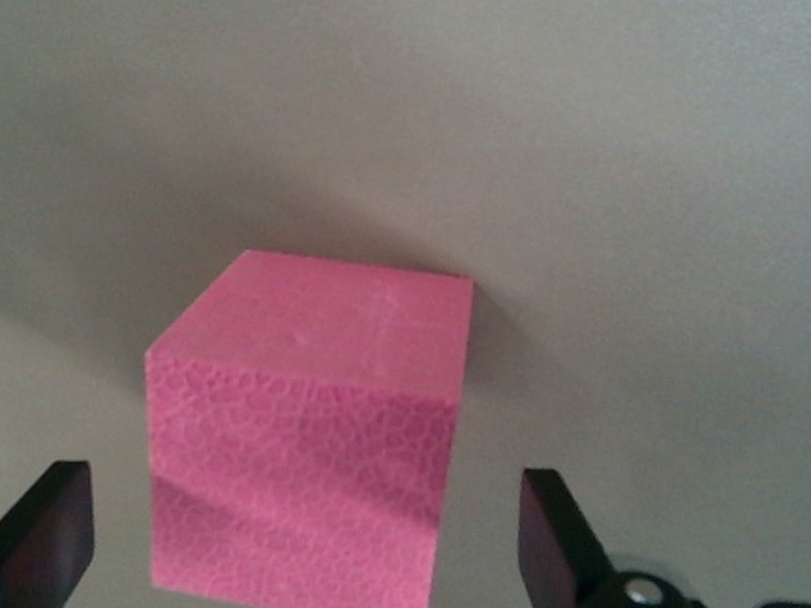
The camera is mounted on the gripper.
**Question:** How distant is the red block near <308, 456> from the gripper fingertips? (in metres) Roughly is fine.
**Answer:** 0.04 metres away.

